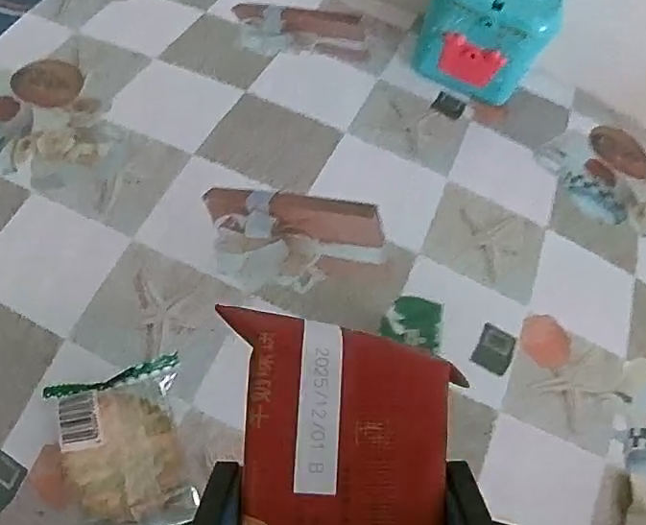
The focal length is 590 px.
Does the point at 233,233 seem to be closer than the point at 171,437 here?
No

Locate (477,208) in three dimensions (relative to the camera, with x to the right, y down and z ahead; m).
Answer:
(0.089, -0.032, 0.333)

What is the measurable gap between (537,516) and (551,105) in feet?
0.949

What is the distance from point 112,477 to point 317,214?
168 mm

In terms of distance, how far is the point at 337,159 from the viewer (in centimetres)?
33.1

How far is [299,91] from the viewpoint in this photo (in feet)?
1.169

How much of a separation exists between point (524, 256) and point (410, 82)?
0.143 meters

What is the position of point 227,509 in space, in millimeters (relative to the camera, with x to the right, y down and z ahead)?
(-17, 42, 95)

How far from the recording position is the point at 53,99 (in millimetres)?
322

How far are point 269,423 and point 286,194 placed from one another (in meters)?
0.216

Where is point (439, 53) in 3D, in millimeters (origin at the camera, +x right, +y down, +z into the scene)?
(74, -138, 364)

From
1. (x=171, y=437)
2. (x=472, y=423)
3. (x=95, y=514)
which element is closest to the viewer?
(x=95, y=514)

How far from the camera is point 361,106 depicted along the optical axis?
0.360 metres

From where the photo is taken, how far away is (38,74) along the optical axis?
0.331 meters

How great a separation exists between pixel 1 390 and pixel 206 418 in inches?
3.77

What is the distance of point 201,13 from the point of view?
1.262ft

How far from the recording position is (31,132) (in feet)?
1.006

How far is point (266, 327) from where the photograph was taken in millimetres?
115

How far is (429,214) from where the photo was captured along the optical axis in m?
0.323

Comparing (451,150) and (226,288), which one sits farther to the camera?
(451,150)

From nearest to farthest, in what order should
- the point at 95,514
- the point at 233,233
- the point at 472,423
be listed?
the point at 95,514 → the point at 472,423 → the point at 233,233

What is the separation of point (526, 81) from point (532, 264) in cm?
16.7
